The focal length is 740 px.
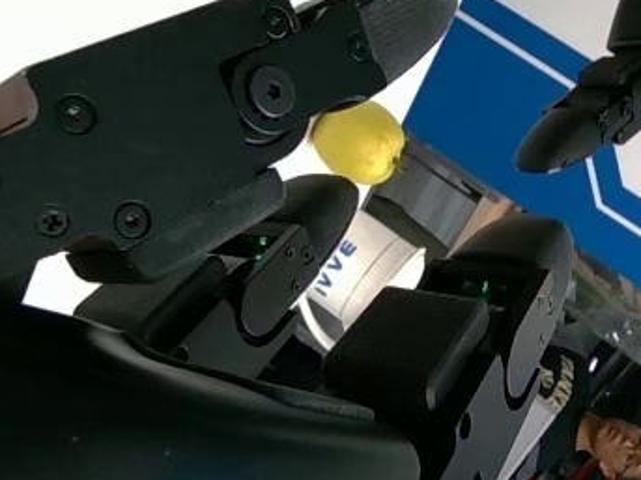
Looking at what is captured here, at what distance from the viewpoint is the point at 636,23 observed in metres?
0.312

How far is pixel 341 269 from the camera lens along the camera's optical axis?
59.3 cm

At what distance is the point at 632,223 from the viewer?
1.128 meters

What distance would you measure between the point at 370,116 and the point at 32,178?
45.0 centimetres

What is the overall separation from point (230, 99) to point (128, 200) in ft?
0.053

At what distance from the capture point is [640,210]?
3.657 ft

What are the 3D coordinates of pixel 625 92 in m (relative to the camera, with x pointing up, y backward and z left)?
(0.063, -0.298, -0.129)

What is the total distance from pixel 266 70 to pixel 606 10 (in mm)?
1089

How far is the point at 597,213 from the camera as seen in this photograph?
115.1cm

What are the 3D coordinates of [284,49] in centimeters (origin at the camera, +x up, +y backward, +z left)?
(2.2, -8.8, 0.4)

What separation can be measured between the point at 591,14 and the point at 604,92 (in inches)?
33.29

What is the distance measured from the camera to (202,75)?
0.270ft

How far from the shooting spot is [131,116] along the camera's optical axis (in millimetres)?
78

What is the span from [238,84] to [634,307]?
1.497 meters

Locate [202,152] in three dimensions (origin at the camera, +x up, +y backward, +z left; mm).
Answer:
(10, -84, 13)

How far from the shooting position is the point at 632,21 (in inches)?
12.34

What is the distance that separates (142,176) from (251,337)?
0.054m

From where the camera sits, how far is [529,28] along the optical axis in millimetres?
1101
